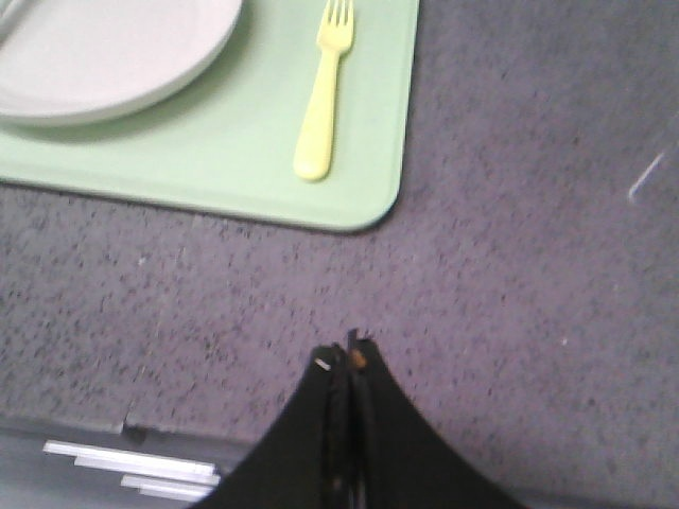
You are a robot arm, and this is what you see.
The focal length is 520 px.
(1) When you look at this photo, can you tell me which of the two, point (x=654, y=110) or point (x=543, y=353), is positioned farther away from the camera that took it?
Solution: point (x=654, y=110)
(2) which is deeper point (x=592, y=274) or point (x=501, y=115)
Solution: point (x=501, y=115)
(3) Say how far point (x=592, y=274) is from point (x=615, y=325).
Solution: 3.1 cm
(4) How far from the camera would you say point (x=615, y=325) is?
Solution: 29.0 cm
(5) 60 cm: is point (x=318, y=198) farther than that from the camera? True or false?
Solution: false
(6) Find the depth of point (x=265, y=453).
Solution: 7.3 cm
